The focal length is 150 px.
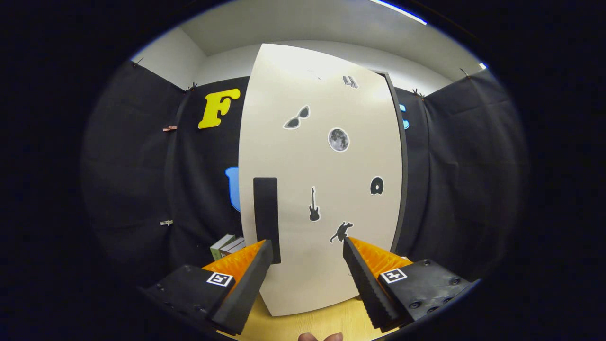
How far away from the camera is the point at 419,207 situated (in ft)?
2.400

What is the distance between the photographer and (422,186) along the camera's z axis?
0.731 meters

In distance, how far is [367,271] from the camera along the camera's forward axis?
0.080 meters
